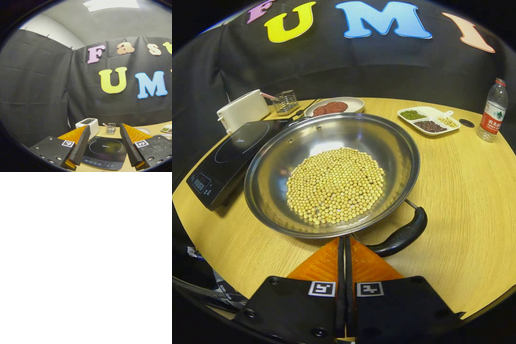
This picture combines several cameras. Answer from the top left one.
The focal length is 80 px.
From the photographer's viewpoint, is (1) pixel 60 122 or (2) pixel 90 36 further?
(2) pixel 90 36

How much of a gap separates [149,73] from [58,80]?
1.208 metres

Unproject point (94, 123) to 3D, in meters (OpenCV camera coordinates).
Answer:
(0.055, 0.382, 0.605)

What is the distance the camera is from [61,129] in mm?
865

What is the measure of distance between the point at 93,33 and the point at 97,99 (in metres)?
2.310

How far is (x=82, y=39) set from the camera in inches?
87.63

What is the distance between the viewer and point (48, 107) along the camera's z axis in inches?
34.21

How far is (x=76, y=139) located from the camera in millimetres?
92

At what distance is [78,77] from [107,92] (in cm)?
48.8

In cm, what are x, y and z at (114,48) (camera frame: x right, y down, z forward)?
(38.9, -65.0, 95.0)

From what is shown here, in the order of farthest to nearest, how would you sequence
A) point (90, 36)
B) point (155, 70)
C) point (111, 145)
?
point (90, 36), point (155, 70), point (111, 145)

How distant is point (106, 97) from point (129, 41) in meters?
1.048

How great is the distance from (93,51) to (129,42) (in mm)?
612

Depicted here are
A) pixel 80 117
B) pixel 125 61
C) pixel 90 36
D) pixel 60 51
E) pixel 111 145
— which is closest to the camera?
pixel 111 145

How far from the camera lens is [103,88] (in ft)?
2.914

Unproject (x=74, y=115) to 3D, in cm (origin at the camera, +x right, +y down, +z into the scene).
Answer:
(-18.8, 47.7, 102.4)

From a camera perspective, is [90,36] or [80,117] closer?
[80,117]

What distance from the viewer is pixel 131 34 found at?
1534 mm

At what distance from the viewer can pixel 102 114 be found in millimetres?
853

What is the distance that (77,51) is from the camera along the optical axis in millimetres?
1338

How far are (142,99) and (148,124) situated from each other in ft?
1.239

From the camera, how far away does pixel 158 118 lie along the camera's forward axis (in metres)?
0.492

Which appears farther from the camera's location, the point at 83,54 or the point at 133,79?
the point at 83,54
